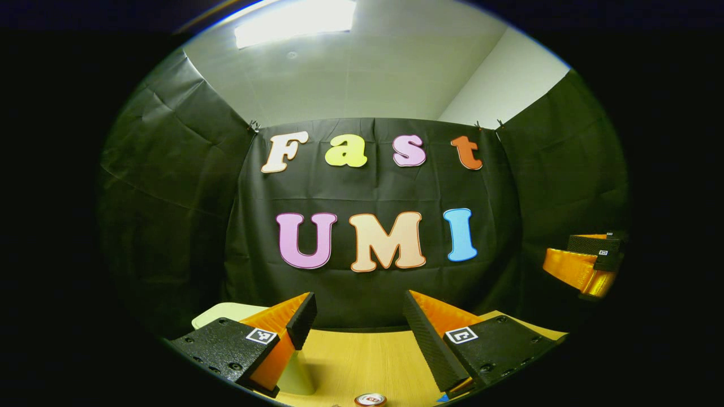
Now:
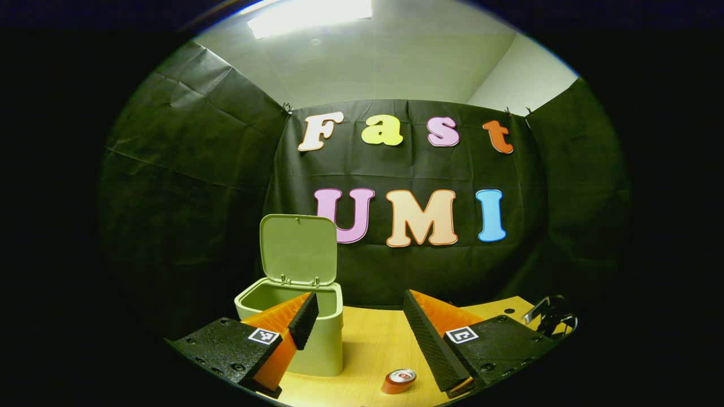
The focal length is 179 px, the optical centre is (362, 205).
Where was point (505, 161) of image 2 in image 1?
[474, 178]
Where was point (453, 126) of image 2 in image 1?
[420, 145]
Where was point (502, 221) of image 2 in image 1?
[472, 239]
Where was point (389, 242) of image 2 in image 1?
[354, 267]
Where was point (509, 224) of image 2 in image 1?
[480, 241]
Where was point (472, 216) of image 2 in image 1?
[440, 237]
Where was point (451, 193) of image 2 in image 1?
[417, 215]
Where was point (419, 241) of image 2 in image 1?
[386, 265]
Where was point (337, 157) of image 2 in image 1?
[300, 180]
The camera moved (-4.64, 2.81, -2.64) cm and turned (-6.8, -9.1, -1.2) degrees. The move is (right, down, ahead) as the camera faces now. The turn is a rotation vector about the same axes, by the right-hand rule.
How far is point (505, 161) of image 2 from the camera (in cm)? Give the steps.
Match in image 1: (474, 178)
Lens distortion: too large to triangulate
Depth ≈ 71.6 cm
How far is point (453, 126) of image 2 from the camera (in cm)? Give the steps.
Match in image 1: (420, 145)
Lens distortion: too large to triangulate
Depth ≈ 81.2 cm
